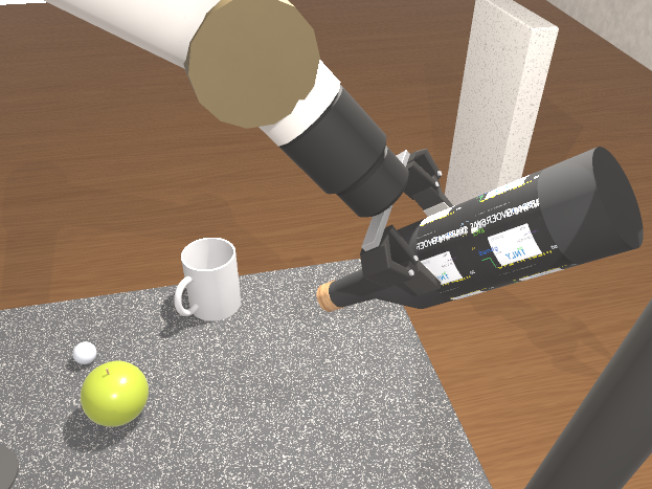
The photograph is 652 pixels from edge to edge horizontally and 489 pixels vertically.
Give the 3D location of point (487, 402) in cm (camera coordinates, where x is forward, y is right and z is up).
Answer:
(158.0, 43.6, -42.8)

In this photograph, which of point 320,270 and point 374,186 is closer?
point 374,186

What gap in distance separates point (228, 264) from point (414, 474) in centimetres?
37.5

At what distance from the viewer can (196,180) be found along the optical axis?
2.457 m

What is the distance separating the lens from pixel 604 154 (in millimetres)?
416

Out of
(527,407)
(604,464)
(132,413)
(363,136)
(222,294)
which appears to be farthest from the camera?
(527,407)

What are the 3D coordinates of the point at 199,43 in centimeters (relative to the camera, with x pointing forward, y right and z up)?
(35.8, -7.7, 12.3)

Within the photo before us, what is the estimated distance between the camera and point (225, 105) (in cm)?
38.7

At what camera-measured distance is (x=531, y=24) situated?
1.543 metres

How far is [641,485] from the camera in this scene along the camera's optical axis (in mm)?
1396

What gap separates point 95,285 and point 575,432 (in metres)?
1.833

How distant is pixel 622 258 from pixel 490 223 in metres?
1.885

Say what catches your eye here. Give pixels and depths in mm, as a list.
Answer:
- bottle (513, 234): 425 mm
- ball (84, 353): 797 mm
- mug (210, 285): 840 mm

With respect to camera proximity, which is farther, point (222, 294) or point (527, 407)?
point (527, 407)

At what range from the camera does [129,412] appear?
27.79 inches

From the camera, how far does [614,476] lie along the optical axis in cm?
33.6

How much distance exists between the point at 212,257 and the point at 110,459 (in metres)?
0.324

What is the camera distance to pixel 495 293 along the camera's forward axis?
6.309 feet
